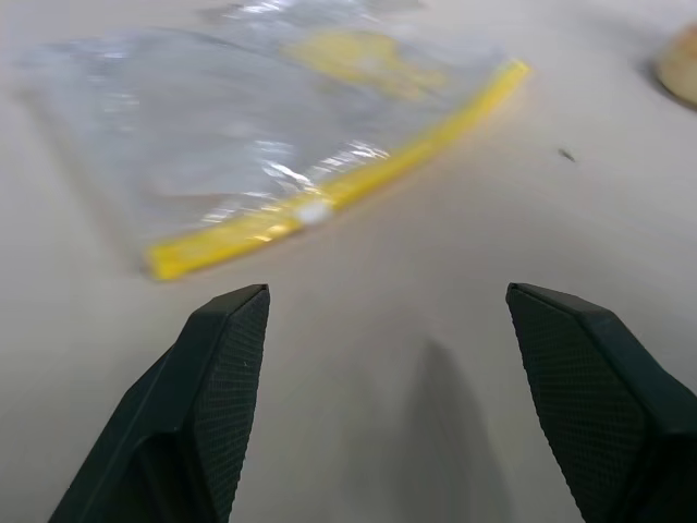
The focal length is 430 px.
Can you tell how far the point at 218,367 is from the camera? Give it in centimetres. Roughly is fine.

7 centimetres

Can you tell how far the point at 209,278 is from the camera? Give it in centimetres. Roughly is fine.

13 centimetres

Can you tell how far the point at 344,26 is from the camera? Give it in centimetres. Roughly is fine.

26 centimetres

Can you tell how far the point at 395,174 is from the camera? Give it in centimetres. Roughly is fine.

17 centimetres

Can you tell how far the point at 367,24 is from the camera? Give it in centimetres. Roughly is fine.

26 centimetres

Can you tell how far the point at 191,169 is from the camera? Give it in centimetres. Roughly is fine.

16 centimetres

